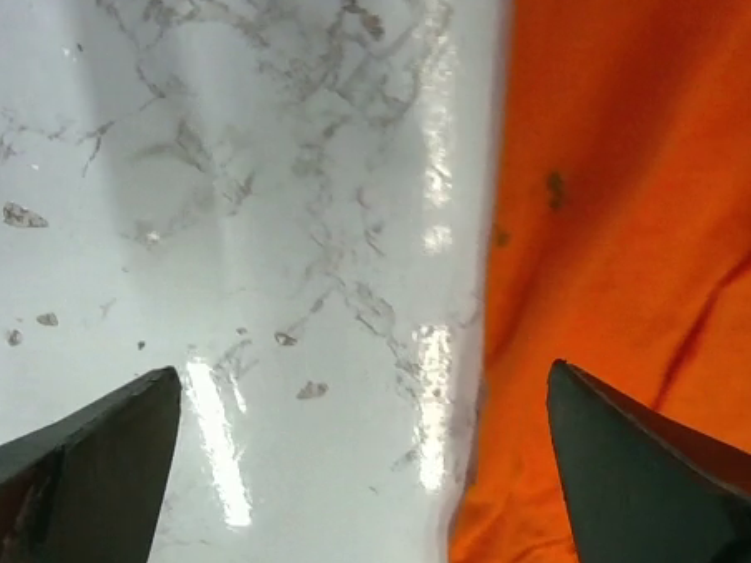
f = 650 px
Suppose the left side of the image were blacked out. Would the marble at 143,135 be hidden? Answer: yes
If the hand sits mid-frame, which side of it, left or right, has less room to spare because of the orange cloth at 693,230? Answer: right
